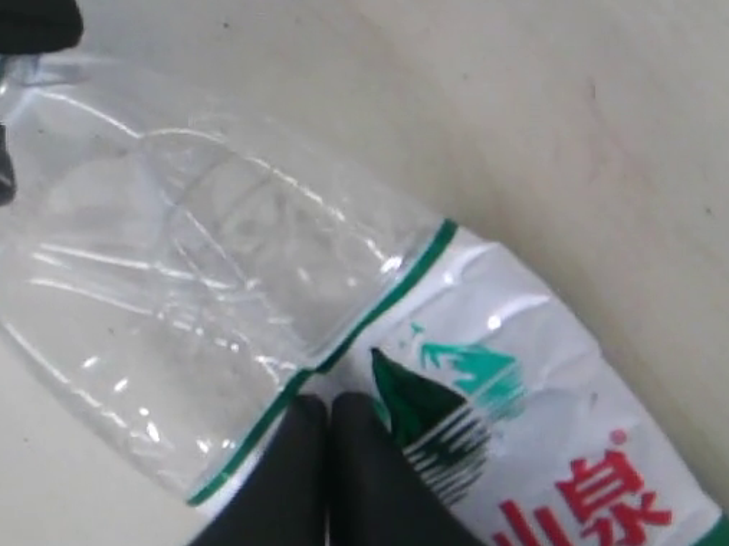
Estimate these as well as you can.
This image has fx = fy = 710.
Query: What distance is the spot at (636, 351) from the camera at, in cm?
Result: 10.9 cm, roughly.
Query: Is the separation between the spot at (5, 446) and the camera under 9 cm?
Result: Nope
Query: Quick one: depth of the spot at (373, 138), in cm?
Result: Close to 11.6 cm.
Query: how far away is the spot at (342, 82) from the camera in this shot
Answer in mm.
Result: Its depth is about 115 mm.
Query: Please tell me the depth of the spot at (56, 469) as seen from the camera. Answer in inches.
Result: 7.0 in.
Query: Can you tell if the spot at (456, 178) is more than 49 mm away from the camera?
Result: Yep
